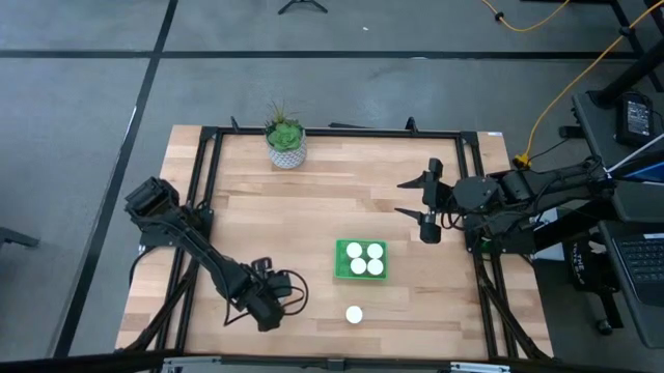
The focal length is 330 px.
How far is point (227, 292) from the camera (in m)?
0.69
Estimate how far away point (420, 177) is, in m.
0.74
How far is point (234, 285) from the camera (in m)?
0.69
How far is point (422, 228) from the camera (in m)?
0.70
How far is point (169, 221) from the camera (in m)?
0.64
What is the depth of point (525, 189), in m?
0.63
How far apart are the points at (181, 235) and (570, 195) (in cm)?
87.0
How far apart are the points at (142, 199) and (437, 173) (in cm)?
61.8
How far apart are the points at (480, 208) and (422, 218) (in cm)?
13.4
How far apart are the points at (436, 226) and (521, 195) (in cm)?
17.5
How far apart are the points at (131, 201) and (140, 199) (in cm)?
1.8
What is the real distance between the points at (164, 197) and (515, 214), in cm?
85.8
